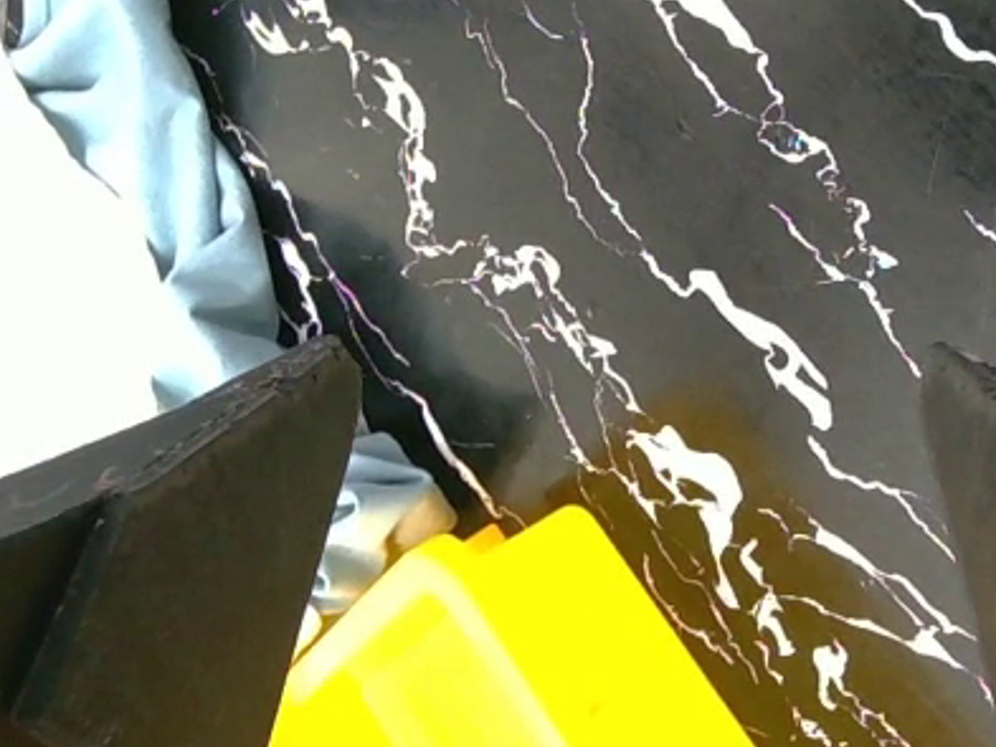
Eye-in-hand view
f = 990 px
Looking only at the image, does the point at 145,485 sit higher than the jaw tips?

no

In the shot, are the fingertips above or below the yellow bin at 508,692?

above

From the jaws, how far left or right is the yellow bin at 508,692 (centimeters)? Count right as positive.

-3.5

